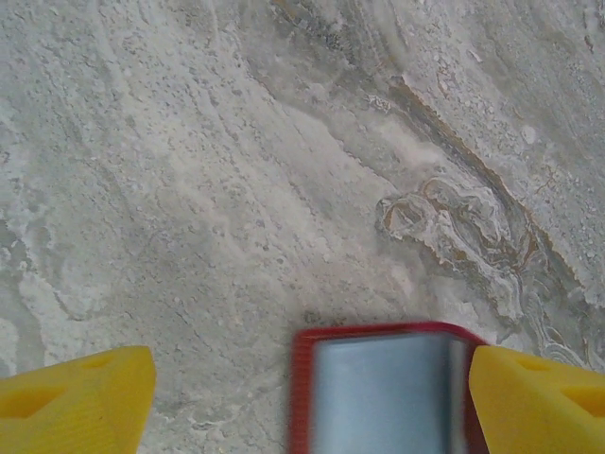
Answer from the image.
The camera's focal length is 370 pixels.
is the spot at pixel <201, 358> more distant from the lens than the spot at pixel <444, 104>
No.
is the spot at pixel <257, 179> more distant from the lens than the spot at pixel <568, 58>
No.
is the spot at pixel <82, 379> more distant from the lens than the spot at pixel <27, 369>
No.
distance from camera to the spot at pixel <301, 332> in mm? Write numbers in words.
One hundred fifty-eight millimetres.
